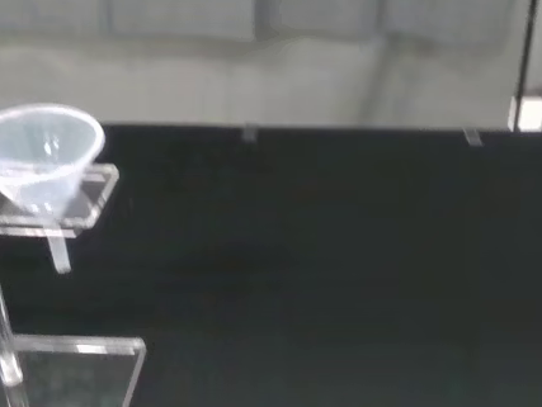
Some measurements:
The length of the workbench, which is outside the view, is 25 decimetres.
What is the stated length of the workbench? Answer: 25 decimetres
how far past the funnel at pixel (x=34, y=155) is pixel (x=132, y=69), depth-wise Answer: approx. 0.83 m
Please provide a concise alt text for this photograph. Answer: A translucent funnel rests in a clear stand in front of a black panel.
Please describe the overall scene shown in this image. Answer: A translucent funnel sits in a clear, transparent stand at the left side of the view, with its stem pointing downward. A large black surface fills most of the frame, and a blurred grey background is visible along the top.
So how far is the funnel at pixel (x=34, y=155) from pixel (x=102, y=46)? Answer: approx. 0.85 m
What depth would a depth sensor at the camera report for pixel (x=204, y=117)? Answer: approx. 1.44 m
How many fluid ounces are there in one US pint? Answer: 16 US fluid ounces
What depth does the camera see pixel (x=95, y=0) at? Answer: approx. 1.30 m
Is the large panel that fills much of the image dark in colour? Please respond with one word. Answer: Yes
